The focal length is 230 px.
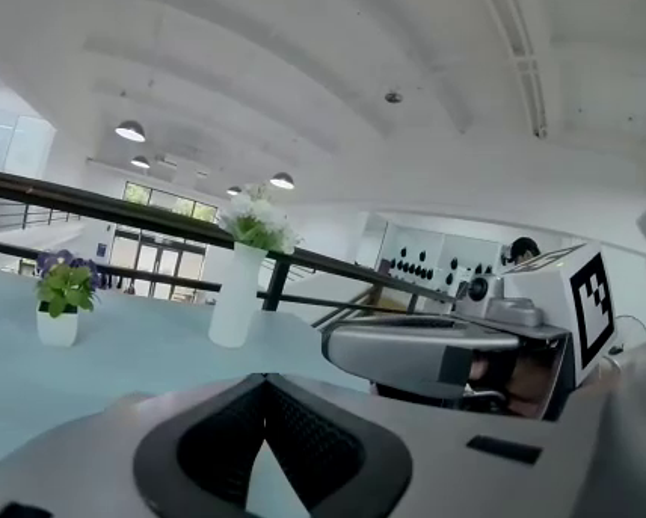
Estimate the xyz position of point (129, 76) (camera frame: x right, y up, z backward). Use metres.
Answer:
(-2.932, 3.122, -2.243)

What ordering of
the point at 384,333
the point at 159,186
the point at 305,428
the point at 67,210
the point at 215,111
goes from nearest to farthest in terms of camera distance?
the point at 305,428
the point at 384,333
the point at 67,210
the point at 215,111
the point at 159,186

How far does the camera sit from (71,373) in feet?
0.556

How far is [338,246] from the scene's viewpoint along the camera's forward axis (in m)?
5.299

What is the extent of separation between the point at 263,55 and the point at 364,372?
148.47 inches

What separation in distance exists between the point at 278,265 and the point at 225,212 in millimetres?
563

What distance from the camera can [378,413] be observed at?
6.9cm

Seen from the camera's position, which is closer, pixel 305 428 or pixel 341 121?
pixel 305 428

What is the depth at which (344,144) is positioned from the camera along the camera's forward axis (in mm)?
4393

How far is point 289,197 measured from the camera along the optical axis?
5499 millimetres

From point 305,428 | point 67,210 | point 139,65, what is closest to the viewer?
point 305,428

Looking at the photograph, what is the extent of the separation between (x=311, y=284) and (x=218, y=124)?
11.653 feet

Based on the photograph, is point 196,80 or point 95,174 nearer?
point 196,80

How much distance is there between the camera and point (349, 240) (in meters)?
5.205

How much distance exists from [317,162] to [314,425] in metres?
5.538

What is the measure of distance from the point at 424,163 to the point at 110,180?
700.7 cm

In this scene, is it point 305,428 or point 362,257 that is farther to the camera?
point 362,257

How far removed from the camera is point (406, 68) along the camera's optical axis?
8.008 feet

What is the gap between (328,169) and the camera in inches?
198.31

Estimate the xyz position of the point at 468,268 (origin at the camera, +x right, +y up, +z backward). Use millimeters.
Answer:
(3035, -176, -4615)

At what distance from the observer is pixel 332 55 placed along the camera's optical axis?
2455 mm

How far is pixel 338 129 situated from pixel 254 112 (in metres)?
1.556

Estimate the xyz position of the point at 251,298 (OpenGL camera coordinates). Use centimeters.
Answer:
(-15.8, -8.9, -48.7)
